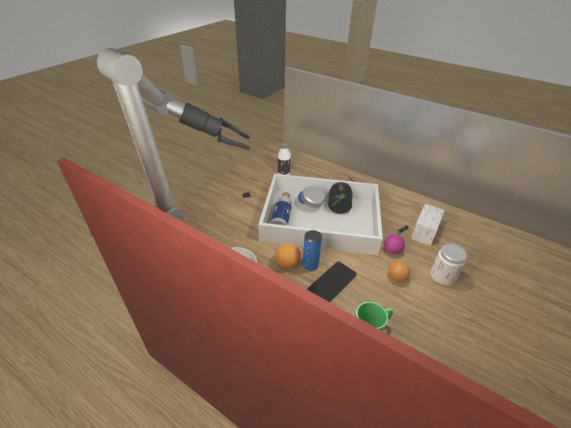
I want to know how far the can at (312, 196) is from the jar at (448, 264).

0.497 m.

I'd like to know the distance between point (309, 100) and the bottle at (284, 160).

0.378 m.

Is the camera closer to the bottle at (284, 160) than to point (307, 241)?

No.

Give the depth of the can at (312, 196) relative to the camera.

1.264 m.

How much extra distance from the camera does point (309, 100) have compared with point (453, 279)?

0.573 m.

